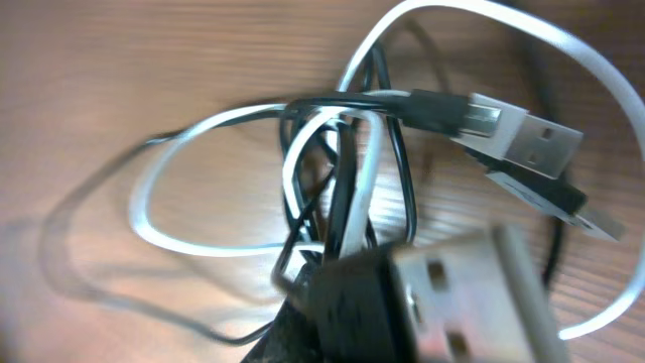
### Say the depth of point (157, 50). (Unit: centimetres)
Its depth is about 17.6 cm.

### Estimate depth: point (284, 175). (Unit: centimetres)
The depth is 14.6 cm.

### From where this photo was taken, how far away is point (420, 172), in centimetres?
The camera is 13.4 cm from point (420, 172).

